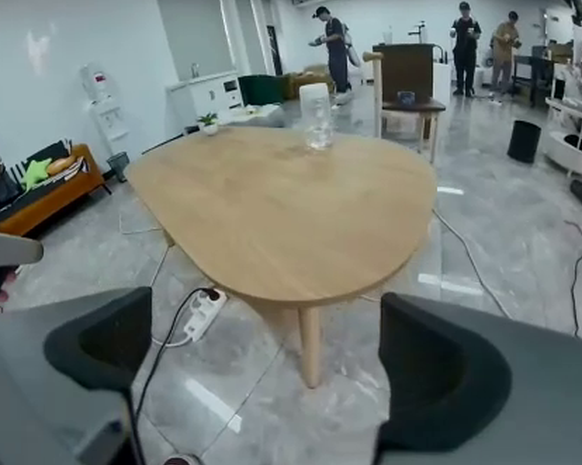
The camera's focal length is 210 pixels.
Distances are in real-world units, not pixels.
The spot at pixel column 141, row 52 from the spot at pixel column 297, row 35, distance? 11.9 feet
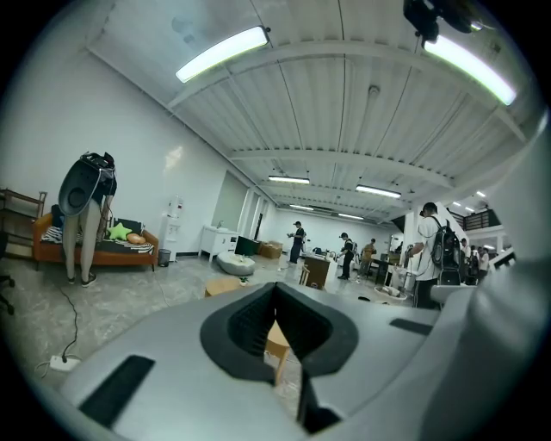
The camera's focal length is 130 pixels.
The spot at pixel column 385, row 158 from the spot at pixel column 376, row 205, distance? 9.2 feet
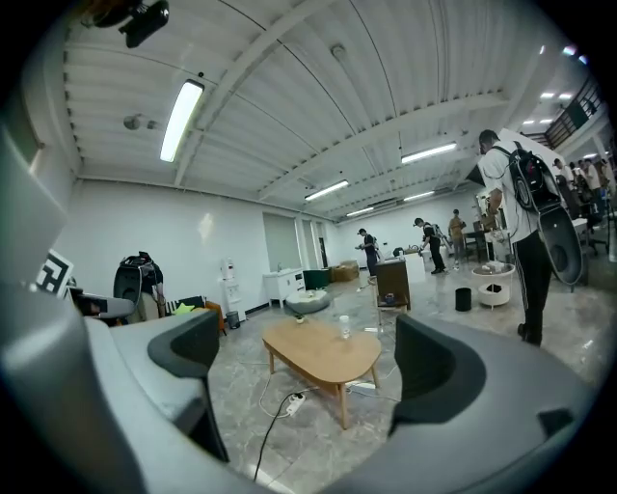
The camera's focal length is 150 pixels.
The spot at pixel column 281, row 217 from the spot at pixel column 361, row 327, distance? 11.9 feet
